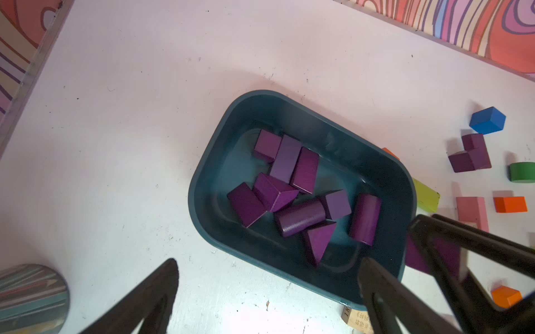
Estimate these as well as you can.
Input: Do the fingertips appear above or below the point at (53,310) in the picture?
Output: Above.
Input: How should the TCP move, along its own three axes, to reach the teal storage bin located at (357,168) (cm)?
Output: 13.0 centimeters right; 4.1 centimeters down; 17.7 centimeters forward.
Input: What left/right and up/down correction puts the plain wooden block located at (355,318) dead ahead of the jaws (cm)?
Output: 11.0 centimeters right; 18.2 centimeters down.
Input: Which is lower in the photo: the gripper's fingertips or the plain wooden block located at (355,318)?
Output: The plain wooden block located at (355,318).
